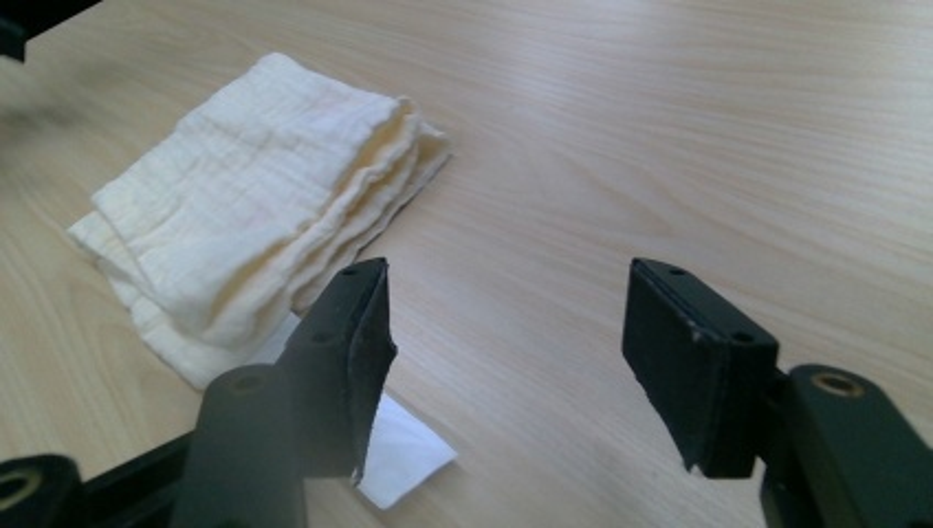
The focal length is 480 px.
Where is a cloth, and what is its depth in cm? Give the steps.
Position in the image: (247, 207)
Edges: (135, 325), (367, 93)
Span in pixels = sqrt((367 - 135)^2 + (325 - 93)^2) = 328 px
Real span: about 15.0 cm
Depth = focal length * real span / span in pixels = 480 * 15.0 / 328 = 22.0 cm
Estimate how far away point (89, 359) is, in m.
0.205
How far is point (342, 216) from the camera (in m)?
0.203
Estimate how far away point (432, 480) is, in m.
0.148
